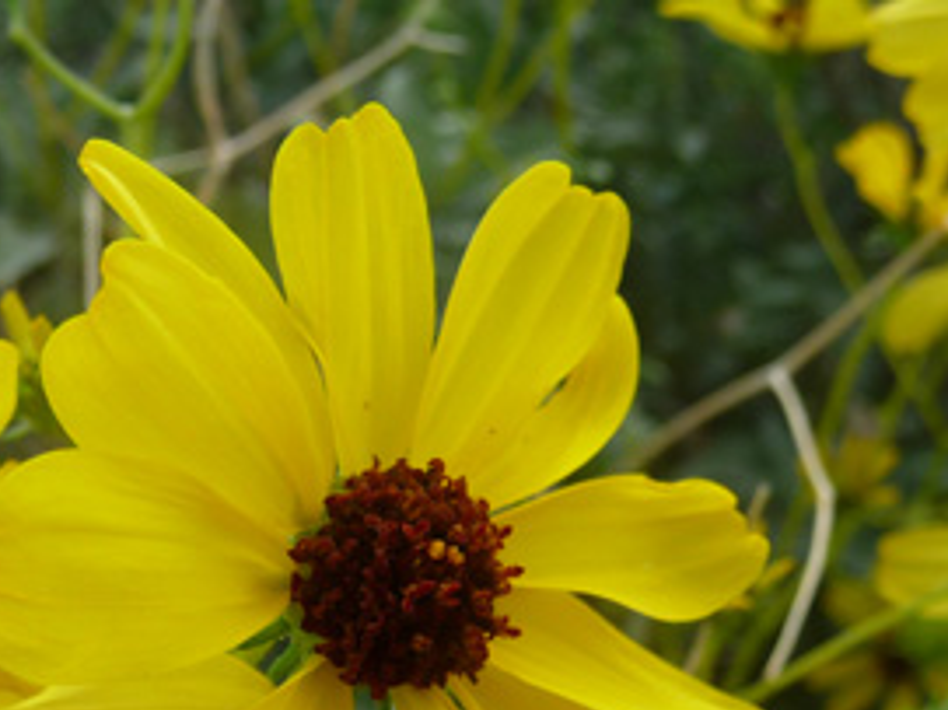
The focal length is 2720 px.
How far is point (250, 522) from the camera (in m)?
0.14
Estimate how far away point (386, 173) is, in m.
0.14
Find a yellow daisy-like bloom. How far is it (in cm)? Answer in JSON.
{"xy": [379, 547], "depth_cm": 13.7}
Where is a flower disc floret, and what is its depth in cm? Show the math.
Location: (404, 578)
Edge pixels: (383, 697), (411, 466)
Size in the image = √((411 − 383)² + (697 − 466)²) = 233 px
Real size ≈ 1.2 cm
Distance from the camera = focal length × real size / size in the image = 2720 × 1.2 / 233 = 14.0 cm
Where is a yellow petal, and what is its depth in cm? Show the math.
Location: (358, 274)
Edge pixels: (341, 120), (383, 463)
Size in the image = √((383 − 341)² + (463 − 120)²) = 346 px
Real size ≈ 1.7 cm
Distance from the camera = focal length × real size / size in the image = 2720 × 1.7 / 346 = 13.4 cm
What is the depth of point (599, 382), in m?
0.14
